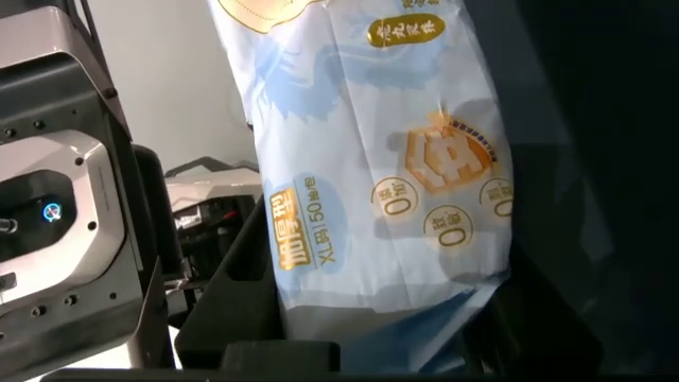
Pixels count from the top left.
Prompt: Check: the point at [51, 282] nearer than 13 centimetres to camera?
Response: no

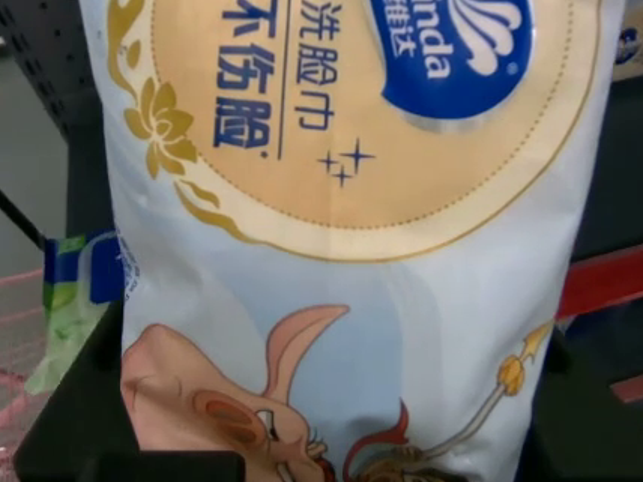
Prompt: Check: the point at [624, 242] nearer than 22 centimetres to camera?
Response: no

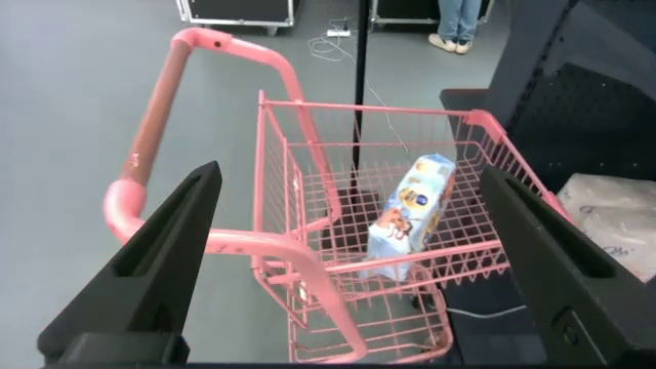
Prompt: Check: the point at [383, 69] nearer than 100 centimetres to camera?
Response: no

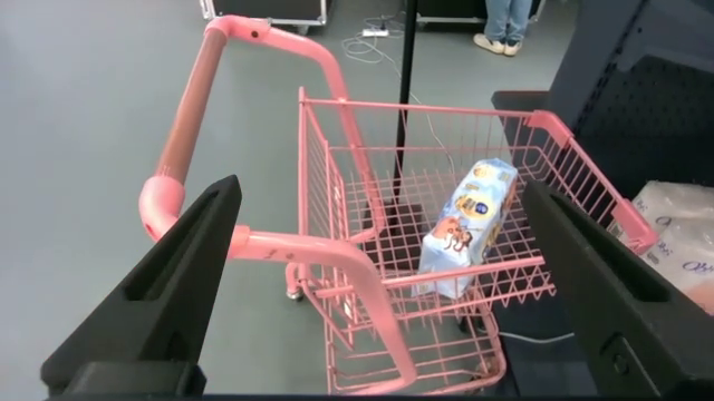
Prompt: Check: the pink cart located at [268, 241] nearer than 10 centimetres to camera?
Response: no

